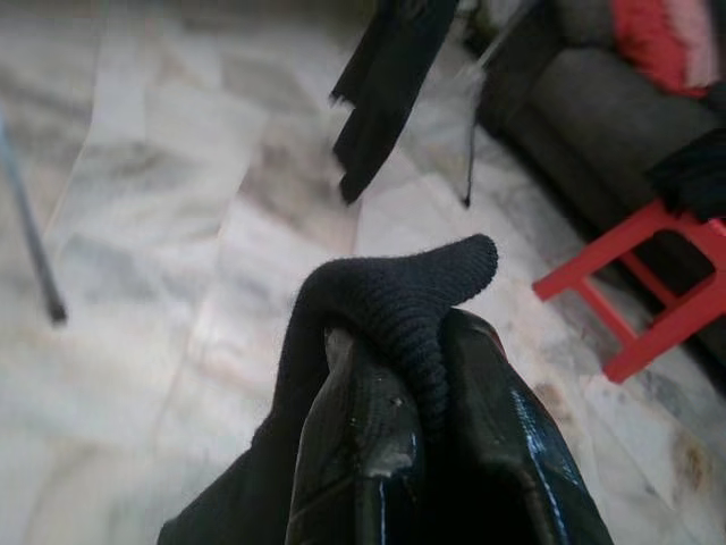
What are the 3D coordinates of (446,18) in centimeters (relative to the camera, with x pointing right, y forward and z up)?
(15.0, 84.2, 47.5)

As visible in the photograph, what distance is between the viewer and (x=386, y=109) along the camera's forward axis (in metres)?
0.94

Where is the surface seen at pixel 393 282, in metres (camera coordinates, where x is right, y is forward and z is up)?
(0.005, 0.076, -0.001)

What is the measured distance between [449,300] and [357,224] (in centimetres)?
106.9

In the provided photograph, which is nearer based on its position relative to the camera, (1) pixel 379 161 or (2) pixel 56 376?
(2) pixel 56 376

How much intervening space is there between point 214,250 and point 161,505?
47.8 cm

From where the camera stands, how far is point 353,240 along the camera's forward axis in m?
1.10

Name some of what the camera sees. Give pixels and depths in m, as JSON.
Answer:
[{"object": "black knit", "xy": [396, 296], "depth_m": 0.073}]

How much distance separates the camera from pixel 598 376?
1169 mm

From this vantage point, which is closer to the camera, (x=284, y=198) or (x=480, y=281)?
(x=480, y=281)

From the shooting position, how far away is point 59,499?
615 millimetres

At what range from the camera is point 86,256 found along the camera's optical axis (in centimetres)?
84.2

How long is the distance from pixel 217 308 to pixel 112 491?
33.9 centimetres

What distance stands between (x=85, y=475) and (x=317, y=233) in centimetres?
63.9

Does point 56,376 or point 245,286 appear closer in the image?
point 56,376

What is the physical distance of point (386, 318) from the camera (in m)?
0.07

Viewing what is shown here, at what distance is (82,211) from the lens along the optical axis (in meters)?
0.89

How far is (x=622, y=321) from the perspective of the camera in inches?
45.14
